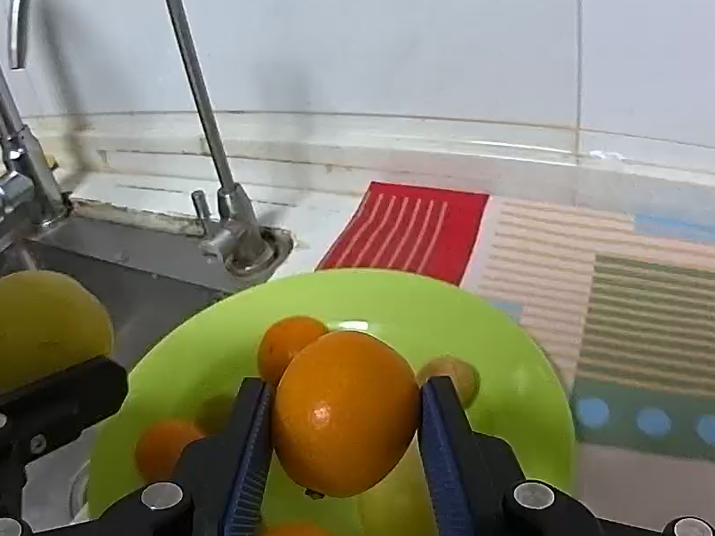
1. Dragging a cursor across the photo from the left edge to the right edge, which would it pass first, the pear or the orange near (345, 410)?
The pear.
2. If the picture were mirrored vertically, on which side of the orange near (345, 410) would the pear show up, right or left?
Left.
